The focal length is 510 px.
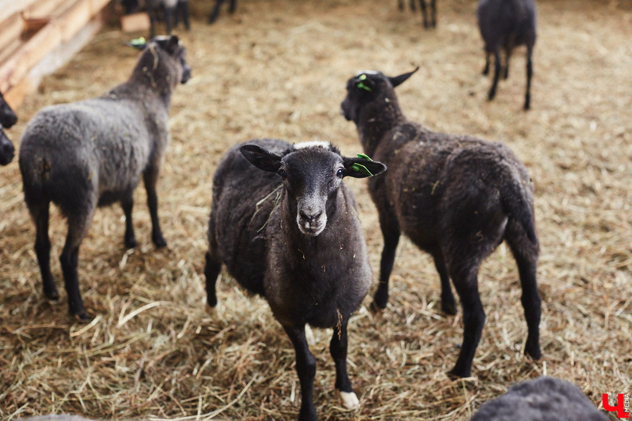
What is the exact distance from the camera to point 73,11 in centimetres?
729

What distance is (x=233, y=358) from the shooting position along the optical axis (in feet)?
12.1

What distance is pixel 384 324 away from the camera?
3.95 metres

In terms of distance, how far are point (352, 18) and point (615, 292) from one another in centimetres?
768

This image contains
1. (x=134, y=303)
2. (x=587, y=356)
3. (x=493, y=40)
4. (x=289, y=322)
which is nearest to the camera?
(x=289, y=322)

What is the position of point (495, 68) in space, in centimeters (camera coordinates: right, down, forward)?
(247, -195, 696)

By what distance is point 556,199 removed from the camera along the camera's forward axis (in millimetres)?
5211

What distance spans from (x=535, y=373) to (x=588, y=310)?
865mm

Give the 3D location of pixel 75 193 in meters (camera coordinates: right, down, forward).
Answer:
(-1.78, -0.13, 3.75)

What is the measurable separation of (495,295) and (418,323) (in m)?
0.71

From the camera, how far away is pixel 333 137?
6.37m

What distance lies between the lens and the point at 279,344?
12.4ft

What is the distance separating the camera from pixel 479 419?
2.06m

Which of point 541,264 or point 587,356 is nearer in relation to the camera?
point 587,356

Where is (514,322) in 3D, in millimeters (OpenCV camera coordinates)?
(1514, 859, 3865)

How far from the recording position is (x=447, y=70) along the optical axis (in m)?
8.02

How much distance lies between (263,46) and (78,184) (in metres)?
5.93

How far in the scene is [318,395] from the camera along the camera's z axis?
3.38 m

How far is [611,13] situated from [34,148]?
1047 cm

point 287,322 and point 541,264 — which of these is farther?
point 541,264

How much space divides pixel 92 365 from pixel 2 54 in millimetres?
5187

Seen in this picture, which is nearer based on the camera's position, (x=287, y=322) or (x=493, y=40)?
(x=287, y=322)

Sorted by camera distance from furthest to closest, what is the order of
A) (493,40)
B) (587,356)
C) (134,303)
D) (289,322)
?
(493,40), (134,303), (587,356), (289,322)
